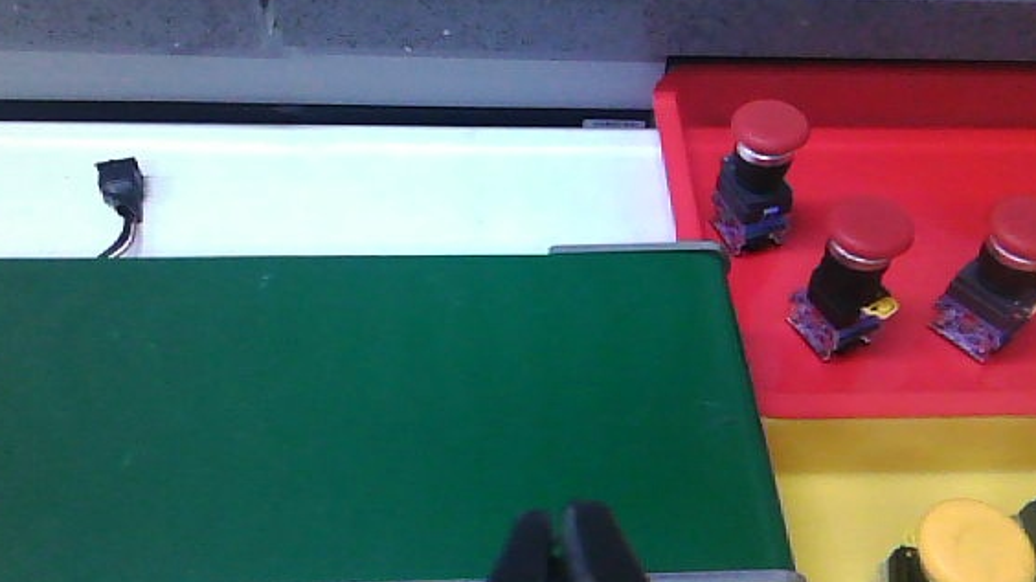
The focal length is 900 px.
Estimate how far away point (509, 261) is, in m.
0.387
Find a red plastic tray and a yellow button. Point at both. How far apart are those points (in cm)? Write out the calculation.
Red plastic tray: pixel (943, 140), depth ≈ 55.4 cm
Yellow button: pixel (976, 553), depth ≈ 29.8 cm
Gap across the image ≈ 21.3 cm
Depth gap = 55.4 - 29.8 = 25.6 cm
Straight-line distance = √(gap across the image² + depth gap²) = √(21.3² + 25.6²) = 33.3 cm
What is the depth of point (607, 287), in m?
0.380
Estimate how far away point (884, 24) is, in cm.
49.6
